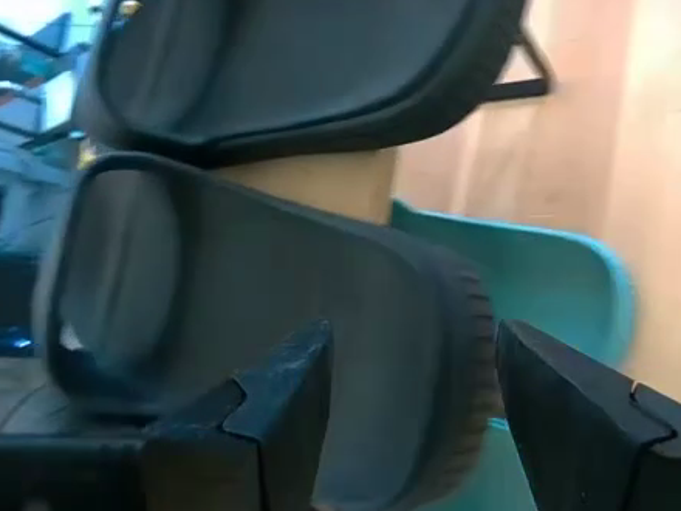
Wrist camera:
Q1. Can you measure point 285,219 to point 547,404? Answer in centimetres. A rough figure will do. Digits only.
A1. 10

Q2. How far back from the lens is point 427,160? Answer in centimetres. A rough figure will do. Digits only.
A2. 34

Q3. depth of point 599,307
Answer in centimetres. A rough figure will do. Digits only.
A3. 22

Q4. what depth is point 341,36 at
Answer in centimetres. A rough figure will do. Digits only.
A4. 16

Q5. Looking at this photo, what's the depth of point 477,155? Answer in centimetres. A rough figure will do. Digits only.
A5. 32

